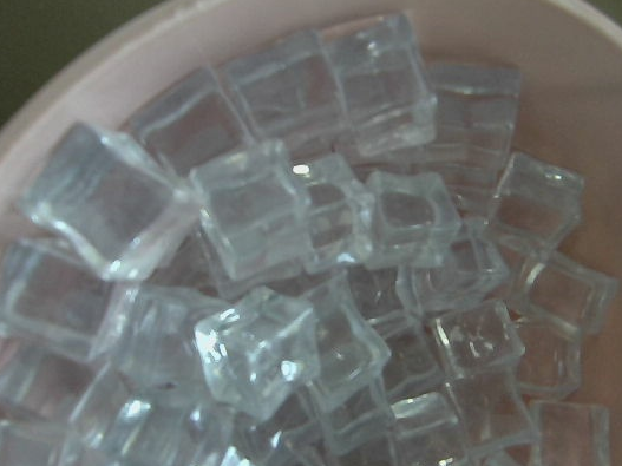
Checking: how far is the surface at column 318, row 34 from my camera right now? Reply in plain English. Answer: Depth: 0.133 metres.
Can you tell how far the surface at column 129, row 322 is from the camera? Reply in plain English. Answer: 0.128 metres, roughly.
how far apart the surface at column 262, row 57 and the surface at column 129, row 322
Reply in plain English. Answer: About 0.071 metres, straight-line.
